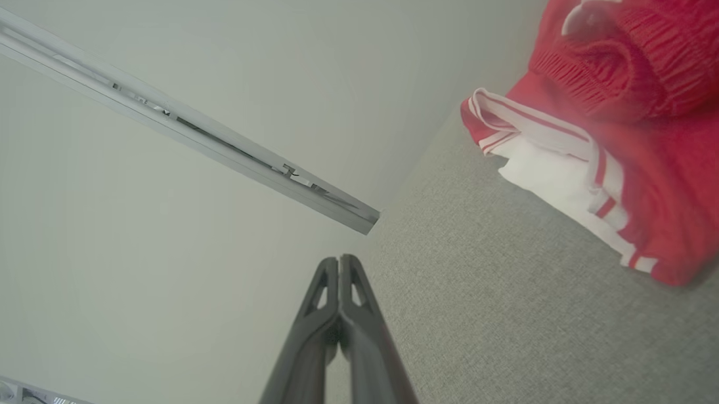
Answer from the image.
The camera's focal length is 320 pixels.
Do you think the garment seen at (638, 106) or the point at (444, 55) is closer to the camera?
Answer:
the garment seen at (638, 106)
